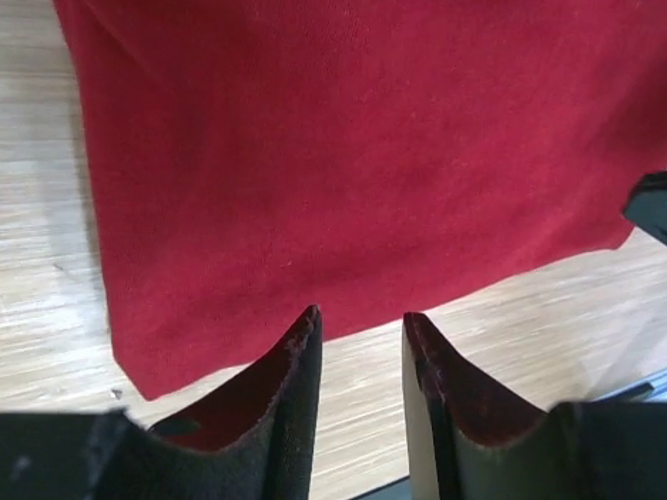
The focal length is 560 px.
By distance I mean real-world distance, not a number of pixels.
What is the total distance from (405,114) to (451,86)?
0.055 feet

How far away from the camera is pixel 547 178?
0.728 ft

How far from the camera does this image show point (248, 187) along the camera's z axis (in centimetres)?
15.9

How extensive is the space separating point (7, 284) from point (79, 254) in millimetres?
20

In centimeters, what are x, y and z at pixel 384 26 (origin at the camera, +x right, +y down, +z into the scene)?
(1.3, -5.8, 14.3)

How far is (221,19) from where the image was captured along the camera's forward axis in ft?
0.414

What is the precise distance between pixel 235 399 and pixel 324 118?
0.092m

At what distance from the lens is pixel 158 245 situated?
15.5 centimetres

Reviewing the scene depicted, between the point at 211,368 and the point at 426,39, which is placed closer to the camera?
the point at 426,39

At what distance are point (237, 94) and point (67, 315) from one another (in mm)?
92

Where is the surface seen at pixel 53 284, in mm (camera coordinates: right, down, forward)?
(-81, 10, 169)

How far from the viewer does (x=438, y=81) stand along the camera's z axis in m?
0.163

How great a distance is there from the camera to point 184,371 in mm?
189

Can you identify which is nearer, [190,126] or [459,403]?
[459,403]

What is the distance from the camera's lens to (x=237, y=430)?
0.227ft

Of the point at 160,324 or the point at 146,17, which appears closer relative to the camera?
the point at 146,17

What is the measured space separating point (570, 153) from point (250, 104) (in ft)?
0.456

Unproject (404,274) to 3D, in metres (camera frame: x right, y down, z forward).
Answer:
(0.028, 0.009, 0.216)

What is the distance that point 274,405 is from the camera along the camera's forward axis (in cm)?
8.1

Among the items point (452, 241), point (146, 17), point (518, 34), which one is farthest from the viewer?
point (452, 241)

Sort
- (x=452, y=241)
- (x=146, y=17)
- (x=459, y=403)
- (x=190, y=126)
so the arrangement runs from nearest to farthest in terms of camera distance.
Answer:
(x=459, y=403) < (x=146, y=17) < (x=190, y=126) < (x=452, y=241)

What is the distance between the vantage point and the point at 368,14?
0.139m

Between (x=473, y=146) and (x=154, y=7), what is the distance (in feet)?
0.367
